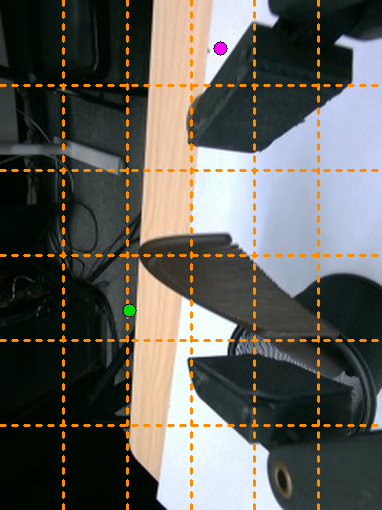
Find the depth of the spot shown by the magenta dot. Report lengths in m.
0.29
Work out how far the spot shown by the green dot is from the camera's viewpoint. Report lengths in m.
1.60
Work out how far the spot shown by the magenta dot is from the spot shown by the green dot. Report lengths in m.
1.41
